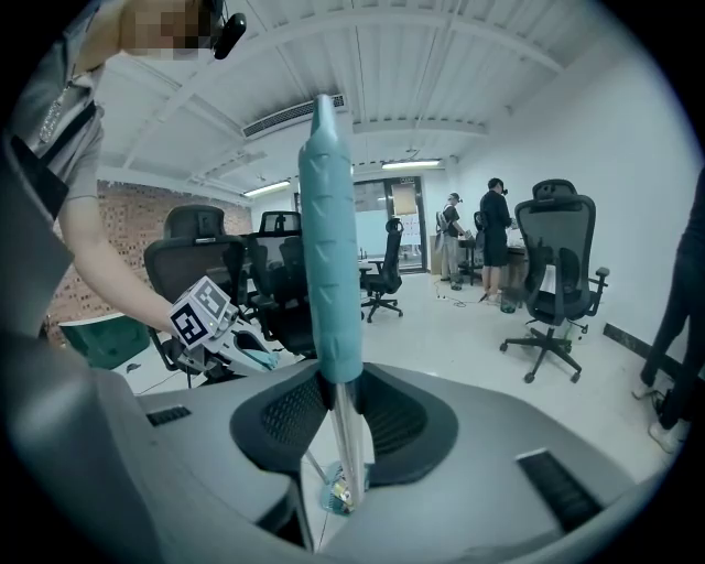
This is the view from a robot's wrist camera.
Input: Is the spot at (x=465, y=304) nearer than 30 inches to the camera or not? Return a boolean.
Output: false
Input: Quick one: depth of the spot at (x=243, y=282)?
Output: 1710 millimetres
